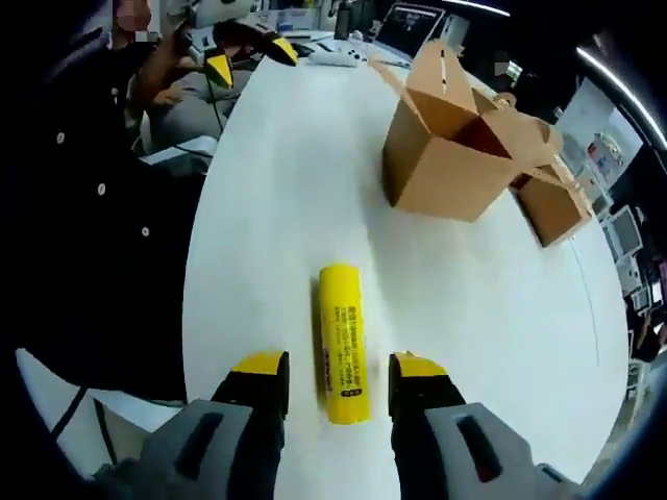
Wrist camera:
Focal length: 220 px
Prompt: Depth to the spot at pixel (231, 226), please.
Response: 16.6 centimeters

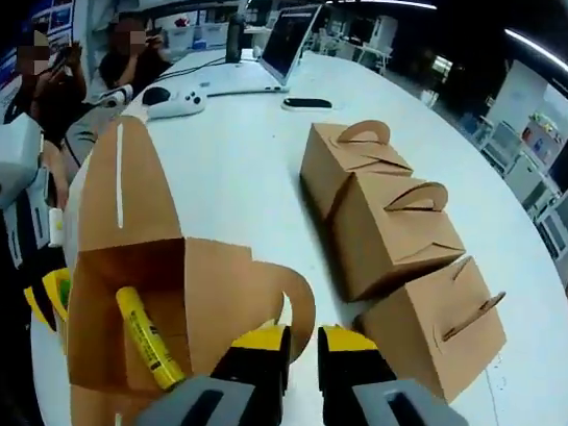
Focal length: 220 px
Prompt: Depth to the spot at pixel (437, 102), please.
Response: 349.3 centimeters

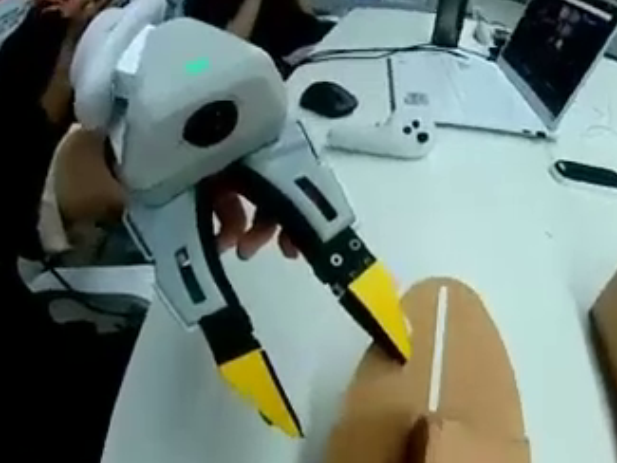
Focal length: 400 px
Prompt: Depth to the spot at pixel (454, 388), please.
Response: 16.7 centimeters

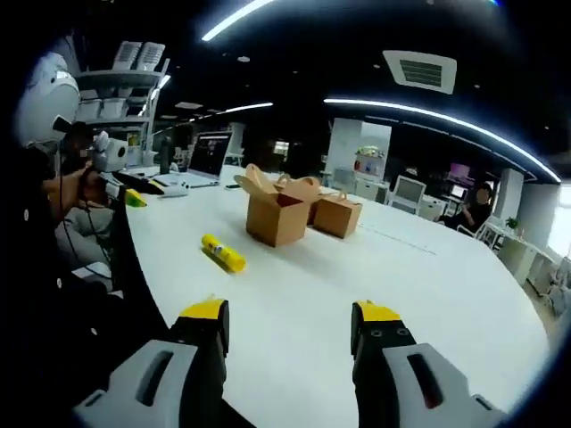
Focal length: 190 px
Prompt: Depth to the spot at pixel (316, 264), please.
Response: 33.0 centimeters

